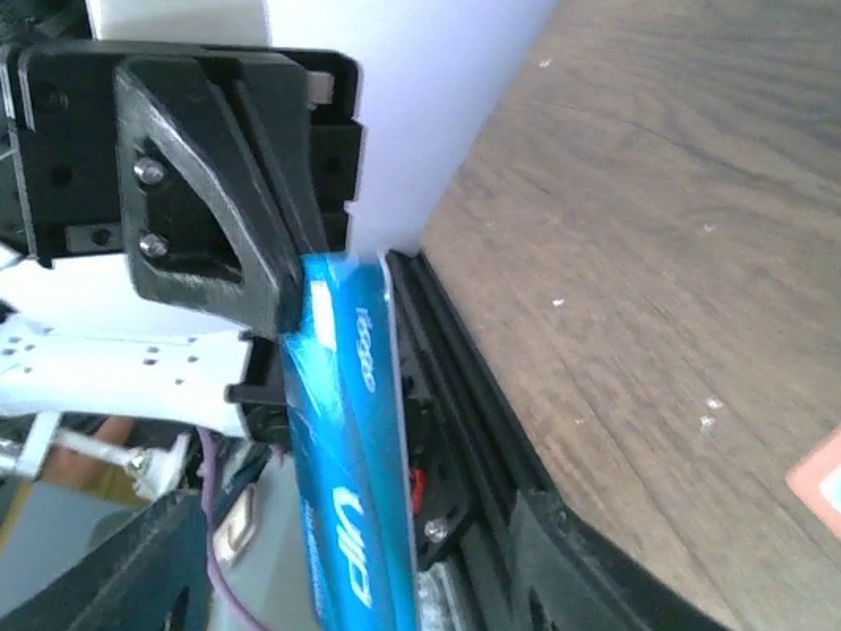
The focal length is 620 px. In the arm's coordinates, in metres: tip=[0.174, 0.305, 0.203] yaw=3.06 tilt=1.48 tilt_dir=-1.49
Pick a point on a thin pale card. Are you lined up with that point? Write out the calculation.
Thin pale card: at (822, 480)
Spot straight below the gripper: right of the picture
Error right in the picture ≈ 0.000 m
Error up in the picture ≈ 0.080 m
Picture right, in the arm's axes = (cos(yaw), sin(yaw)) = (cos(3.06), sin(3.06)) = (-0.997, 0.082)
Picture up, in the arm's axes = (-sin(yaw), cos(yaw)) = (-0.082, -0.997)
Move = error right × picture right + error up × picture up = 0.000 × (-0.997, 0.082) + 0.080 × (-0.082, -0.997) = (-0.007, -0.080) m
Target = tip + move = (0.174, 0.305) + (-0.007, -0.080) = (0.167, 0.225) m
Length of the move = √((-0.007)² + (-0.080)²) = 0.080 m
Lined up (within 0.02 m)? 0.080 ≥ 0.02, so no
